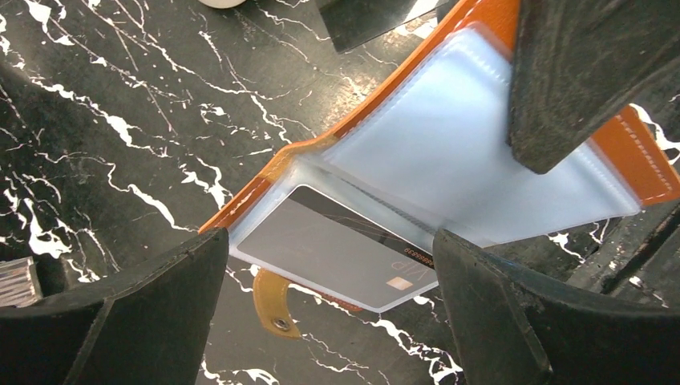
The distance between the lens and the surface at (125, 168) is 0.28 m.
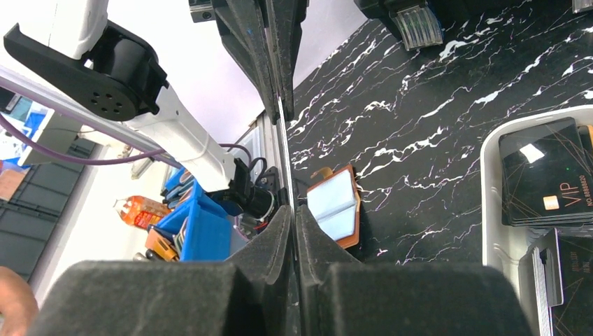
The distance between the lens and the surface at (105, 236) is 1.49 m.
